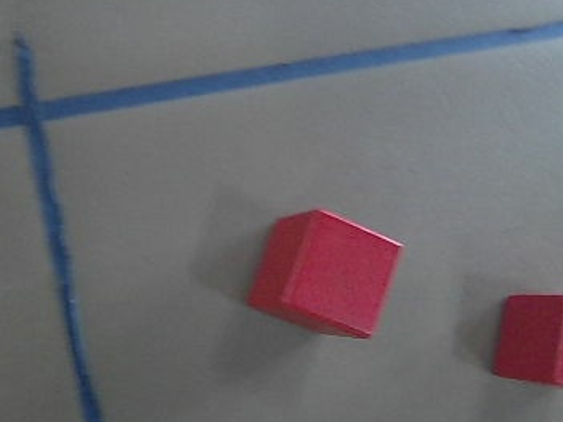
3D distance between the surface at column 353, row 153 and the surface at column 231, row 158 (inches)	2.8
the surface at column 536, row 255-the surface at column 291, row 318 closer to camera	surface at column 291, row 318
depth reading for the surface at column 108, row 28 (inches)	14.6
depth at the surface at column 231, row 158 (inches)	15.4
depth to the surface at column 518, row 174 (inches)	18.2
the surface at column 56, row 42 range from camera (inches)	14.2
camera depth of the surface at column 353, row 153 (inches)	16.5
